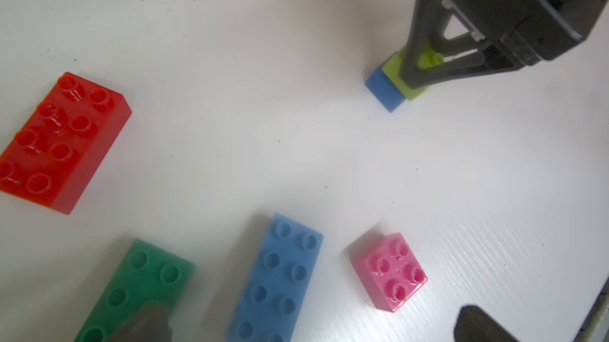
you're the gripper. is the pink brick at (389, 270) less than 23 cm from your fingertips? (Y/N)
Y
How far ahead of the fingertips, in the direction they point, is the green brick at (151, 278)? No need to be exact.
4 cm
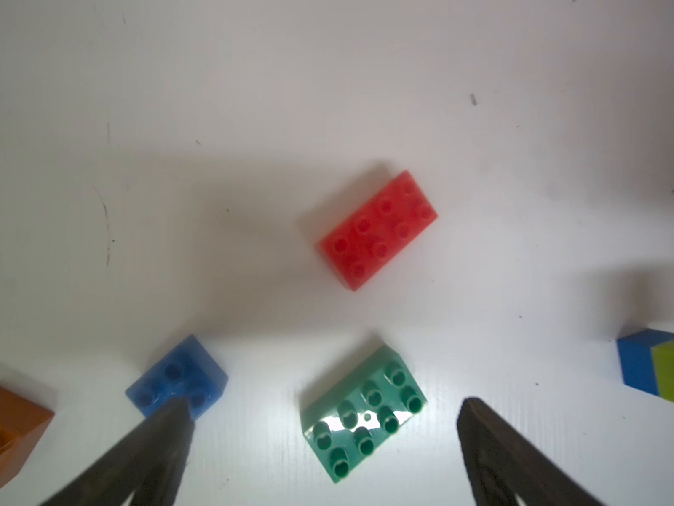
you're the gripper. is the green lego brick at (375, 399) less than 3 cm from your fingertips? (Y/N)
N
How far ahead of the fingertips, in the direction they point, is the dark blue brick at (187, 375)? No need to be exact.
3 cm
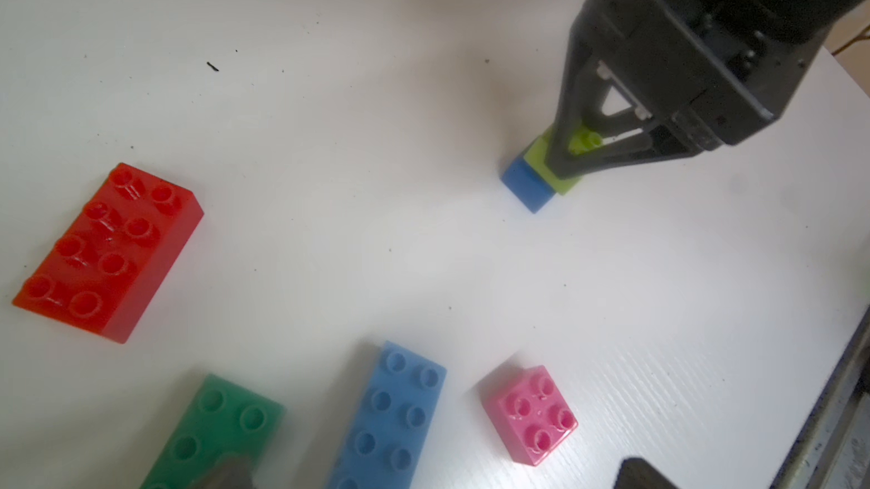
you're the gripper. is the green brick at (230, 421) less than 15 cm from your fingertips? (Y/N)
Y
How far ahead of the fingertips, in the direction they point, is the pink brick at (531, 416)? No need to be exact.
6 cm
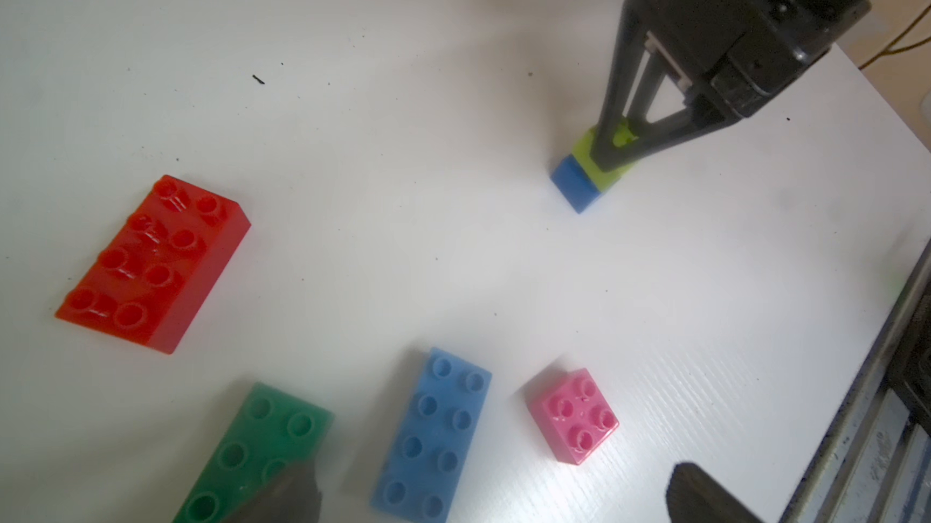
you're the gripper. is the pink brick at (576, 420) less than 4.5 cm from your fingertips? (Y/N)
N
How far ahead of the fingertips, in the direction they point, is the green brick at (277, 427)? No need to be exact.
4 cm
